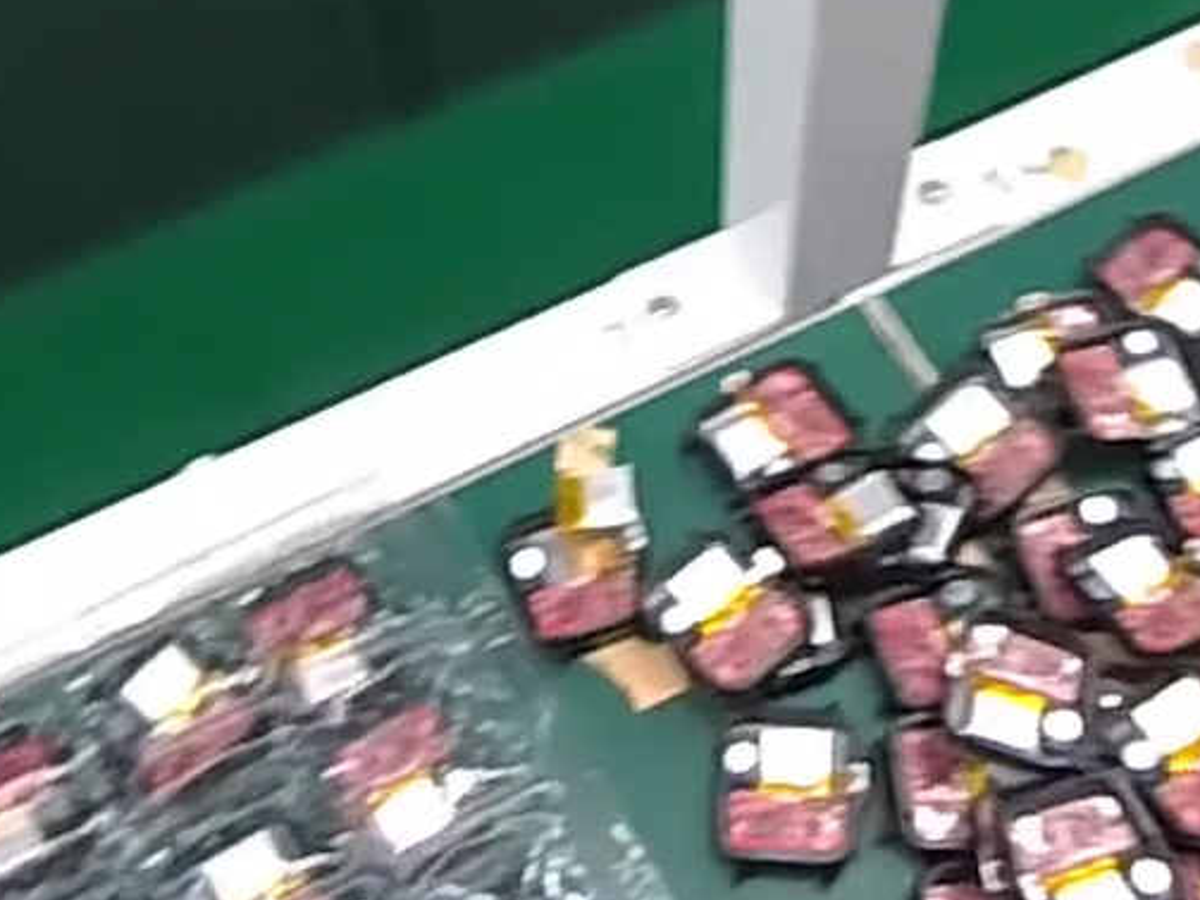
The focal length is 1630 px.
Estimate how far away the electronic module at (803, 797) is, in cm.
43.4
